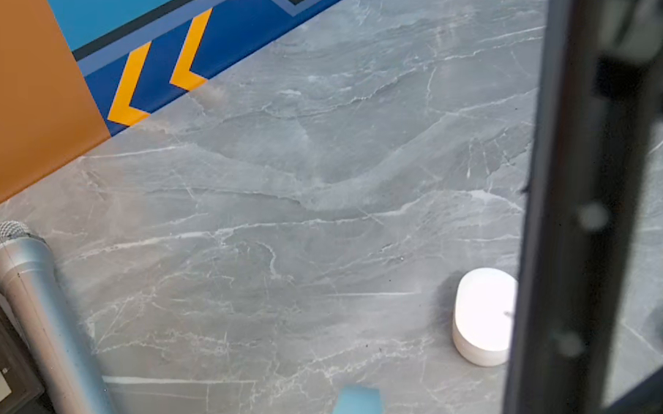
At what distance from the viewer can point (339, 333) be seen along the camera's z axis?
1.095 feet

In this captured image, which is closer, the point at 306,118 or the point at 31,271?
the point at 31,271

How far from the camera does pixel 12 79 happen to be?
0.454 metres

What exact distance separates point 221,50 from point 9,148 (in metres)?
0.261

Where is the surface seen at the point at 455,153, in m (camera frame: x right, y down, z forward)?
(0.107, -0.041, 0.453)

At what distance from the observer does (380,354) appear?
0.321 m

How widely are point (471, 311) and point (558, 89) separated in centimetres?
27.7

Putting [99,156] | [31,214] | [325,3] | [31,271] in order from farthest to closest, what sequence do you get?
[325,3] → [99,156] → [31,214] → [31,271]

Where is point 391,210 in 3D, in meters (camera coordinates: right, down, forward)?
(0.047, 0.005, 0.411)

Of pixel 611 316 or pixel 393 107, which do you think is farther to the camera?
pixel 393 107

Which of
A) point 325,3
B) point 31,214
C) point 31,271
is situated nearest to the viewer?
point 31,271

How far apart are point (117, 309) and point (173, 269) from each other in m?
0.051

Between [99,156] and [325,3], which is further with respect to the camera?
[325,3]

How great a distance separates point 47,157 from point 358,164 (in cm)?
32.8

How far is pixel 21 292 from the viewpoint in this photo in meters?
0.331

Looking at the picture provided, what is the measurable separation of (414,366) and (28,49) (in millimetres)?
433

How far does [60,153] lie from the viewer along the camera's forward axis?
0.514 m

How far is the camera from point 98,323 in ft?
1.162

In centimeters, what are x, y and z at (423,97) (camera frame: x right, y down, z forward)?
(8.8, -9.8, 51.6)

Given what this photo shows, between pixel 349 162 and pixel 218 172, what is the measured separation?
0.403ft

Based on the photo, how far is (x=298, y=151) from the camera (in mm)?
473

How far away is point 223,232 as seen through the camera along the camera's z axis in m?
0.409

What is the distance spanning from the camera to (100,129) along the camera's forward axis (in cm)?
53.9
